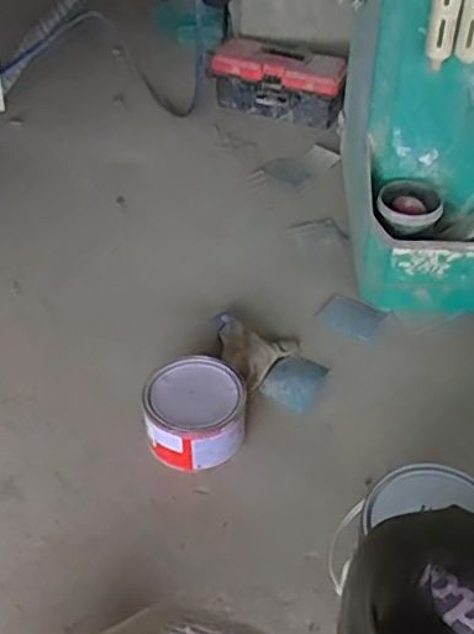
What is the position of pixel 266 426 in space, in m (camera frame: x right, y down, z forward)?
(0.041, 0.154, 0.967)

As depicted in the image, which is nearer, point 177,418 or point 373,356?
point 177,418

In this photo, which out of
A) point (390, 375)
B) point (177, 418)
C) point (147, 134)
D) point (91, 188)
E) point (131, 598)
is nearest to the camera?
point (131, 598)

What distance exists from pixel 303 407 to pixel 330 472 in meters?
0.129

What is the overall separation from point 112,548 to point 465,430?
503 mm

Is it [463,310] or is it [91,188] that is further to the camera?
[91,188]

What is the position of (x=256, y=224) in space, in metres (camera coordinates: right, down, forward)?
(0.039, -0.173, 1.338)

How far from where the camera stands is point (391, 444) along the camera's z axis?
38.64 inches

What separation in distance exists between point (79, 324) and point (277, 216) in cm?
43.4

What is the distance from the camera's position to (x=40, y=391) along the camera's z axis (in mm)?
1046

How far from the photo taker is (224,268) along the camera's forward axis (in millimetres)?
1254

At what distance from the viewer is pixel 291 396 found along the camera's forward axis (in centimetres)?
102.2

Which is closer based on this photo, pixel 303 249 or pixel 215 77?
pixel 303 249

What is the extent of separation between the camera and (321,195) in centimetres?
143.5

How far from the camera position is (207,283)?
1228 mm

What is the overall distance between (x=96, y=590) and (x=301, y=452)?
305 mm

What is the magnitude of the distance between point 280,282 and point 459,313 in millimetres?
322

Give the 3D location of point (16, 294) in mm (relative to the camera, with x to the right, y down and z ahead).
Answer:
(-363, -34, 1214)

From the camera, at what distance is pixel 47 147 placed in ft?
5.097

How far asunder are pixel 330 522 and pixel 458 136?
0.579 m

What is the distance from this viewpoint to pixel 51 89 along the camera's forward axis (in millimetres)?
1673

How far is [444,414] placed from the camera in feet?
3.194

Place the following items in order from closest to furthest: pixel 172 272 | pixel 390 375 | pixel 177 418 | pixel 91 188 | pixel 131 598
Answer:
1. pixel 131 598
2. pixel 177 418
3. pixel 390 375
4. pixel 172 272
5. pixel 91 188
